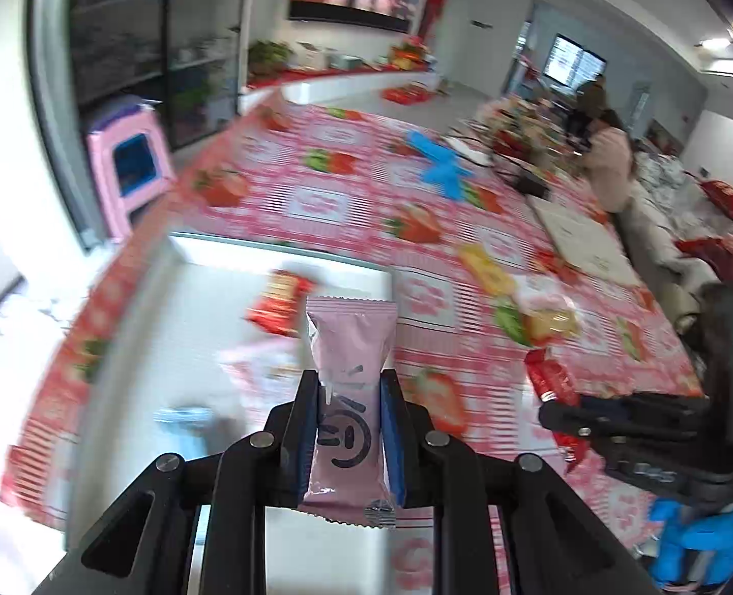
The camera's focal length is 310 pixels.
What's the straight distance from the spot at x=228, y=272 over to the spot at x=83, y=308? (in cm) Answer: Around 14.1 centimeters.
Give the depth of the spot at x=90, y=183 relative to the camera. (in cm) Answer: Around 70.8 centimeters.
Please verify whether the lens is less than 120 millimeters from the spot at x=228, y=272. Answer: No.
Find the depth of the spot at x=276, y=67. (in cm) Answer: Around 155.5 centimeters.
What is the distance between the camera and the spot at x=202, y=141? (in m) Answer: Around 1.390 meters.
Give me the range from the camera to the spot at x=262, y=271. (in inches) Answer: Around 11.0 inches.
